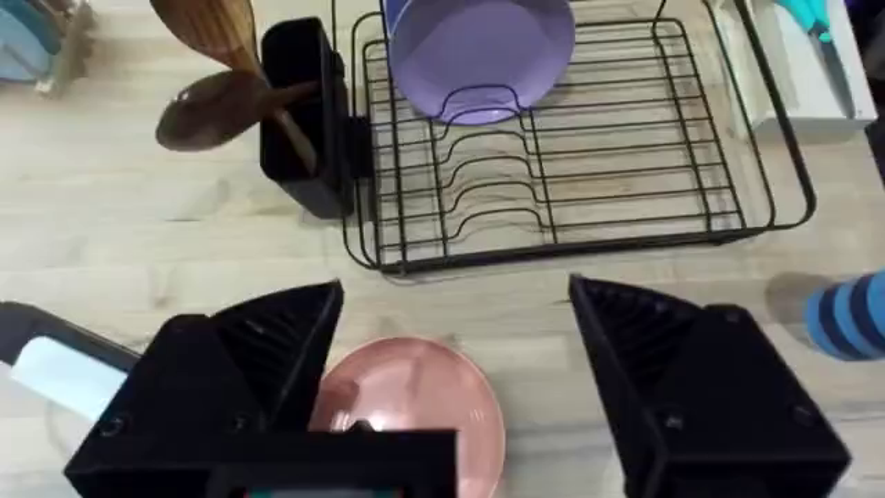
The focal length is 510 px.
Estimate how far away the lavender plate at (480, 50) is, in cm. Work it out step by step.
True size: about 17.3 cm
Edges: (390, 62), (567, 62)
Size in pixels = 567 - 390 = 177 px
Distance from the camera = focal length * true size / size in pixels = 510 * 17.3 / 177 = 49.8 cm
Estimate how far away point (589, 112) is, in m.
0.554
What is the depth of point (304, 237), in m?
0.506
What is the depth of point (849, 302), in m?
0.433
